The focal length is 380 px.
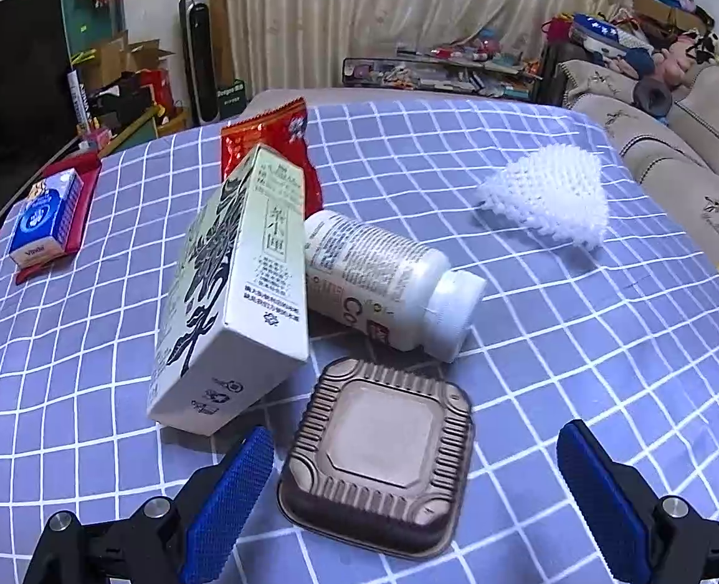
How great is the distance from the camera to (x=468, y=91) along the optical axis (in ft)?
6.893

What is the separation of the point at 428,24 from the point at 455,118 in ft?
8.306

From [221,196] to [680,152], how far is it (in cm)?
182.0

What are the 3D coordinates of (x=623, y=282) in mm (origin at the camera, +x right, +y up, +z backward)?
(170, 10, -207)

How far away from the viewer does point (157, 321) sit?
19.2 centimetres

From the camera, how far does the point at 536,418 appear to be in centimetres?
15.1

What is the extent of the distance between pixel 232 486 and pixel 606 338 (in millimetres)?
194

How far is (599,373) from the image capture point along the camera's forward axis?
164mm

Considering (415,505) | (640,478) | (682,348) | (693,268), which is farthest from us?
(693,268)

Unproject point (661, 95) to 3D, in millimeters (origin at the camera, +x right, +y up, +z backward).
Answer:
(1621, 1177, -1433)

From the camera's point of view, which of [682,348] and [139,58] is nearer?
[682,348]

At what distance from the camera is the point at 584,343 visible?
0.579ft

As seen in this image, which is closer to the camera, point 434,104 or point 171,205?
point 171,205

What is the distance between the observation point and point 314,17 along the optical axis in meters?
2.105

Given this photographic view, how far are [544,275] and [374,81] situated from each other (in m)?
2.363

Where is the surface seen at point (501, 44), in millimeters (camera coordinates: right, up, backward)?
(934, 1803, -2188)

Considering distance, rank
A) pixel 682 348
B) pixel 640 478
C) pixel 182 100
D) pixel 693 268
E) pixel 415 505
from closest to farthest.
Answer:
pixel 640 478, pixel 415 505, pixel 682 348, pixel 693 268, pixel 182 100

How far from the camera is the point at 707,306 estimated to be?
0.638ft

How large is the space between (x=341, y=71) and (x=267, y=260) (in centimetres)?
270.7

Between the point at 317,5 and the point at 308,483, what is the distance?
9.187 feet

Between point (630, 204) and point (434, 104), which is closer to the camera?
point (630, 204)

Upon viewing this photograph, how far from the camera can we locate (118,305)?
20.0cm

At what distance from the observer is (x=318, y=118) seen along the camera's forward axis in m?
0.321
